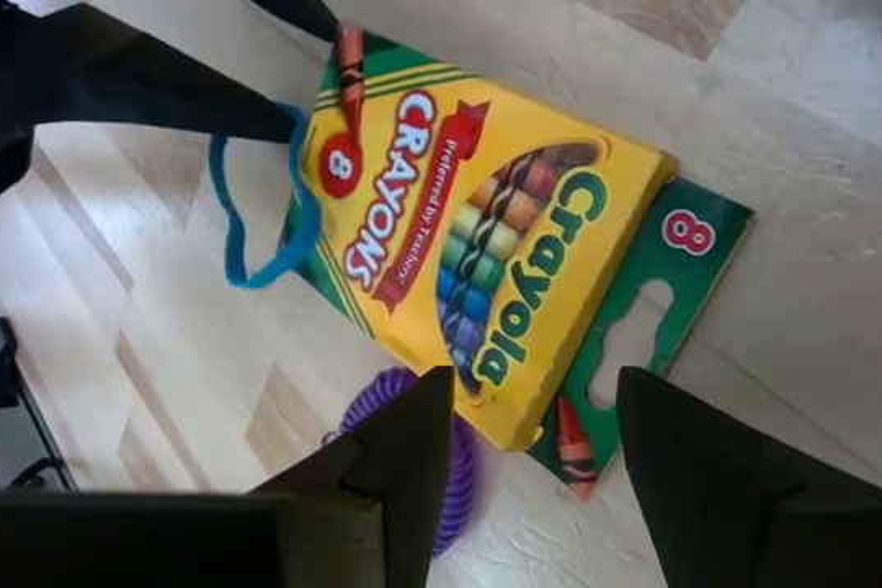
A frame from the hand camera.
* **required lateral move for the crayon box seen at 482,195:** left
* **gripper advance to level with the crayon box (inches):** 1
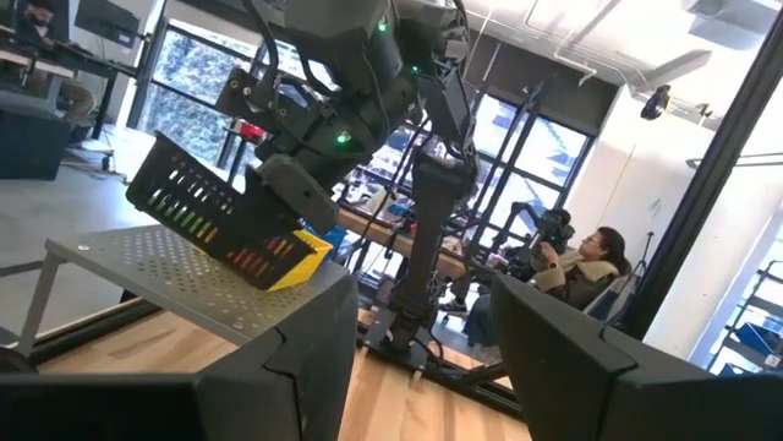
* **required lateral move for the basket seen at 178,191:** left
* **gripper advance to level with the basket seen at 178,191 (inches):** 7
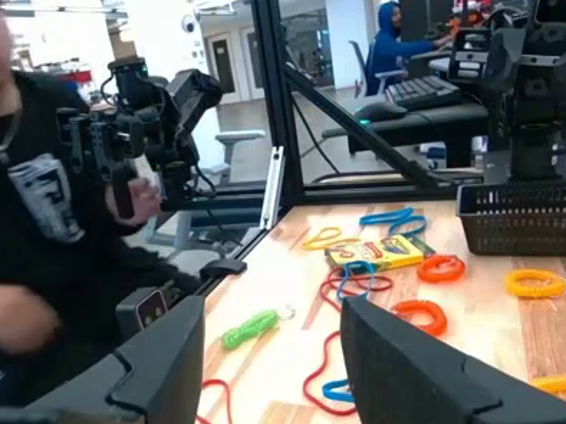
* **gripper advance to level with the green coil (inches):** 12
